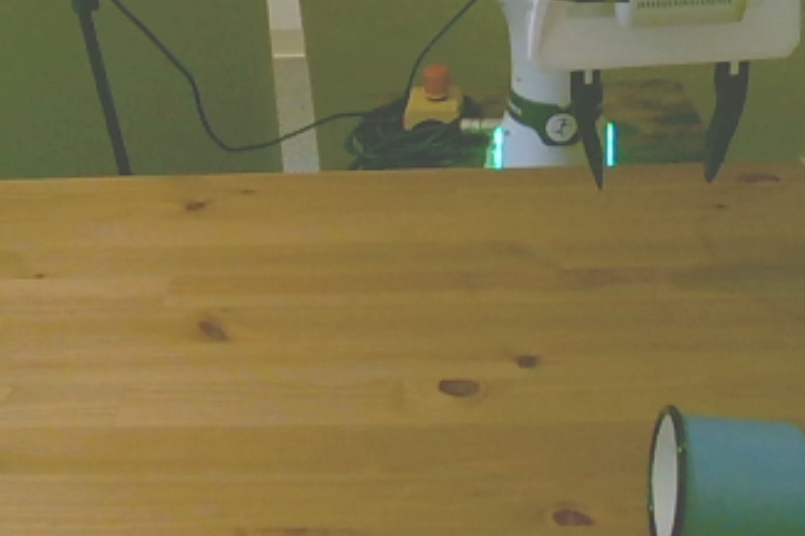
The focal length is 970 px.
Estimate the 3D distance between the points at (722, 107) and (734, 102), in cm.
1.0
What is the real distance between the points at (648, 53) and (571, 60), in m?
0.056
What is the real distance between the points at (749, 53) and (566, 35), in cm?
13.4
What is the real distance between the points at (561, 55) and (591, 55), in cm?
2.2
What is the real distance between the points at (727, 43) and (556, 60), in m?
0.123
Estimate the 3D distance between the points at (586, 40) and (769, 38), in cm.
13.1
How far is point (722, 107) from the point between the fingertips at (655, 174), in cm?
7.3
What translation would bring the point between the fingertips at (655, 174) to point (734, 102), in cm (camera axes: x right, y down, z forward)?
5.0, -5.1, -4.0
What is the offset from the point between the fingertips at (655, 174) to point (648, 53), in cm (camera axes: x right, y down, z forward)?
-2.1, -8.4, -6.1
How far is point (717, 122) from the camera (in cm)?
73.8
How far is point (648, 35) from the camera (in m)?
0.704
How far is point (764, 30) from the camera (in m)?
0.700
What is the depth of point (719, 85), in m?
0.725
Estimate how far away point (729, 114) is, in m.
0.735
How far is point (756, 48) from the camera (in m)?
0.705
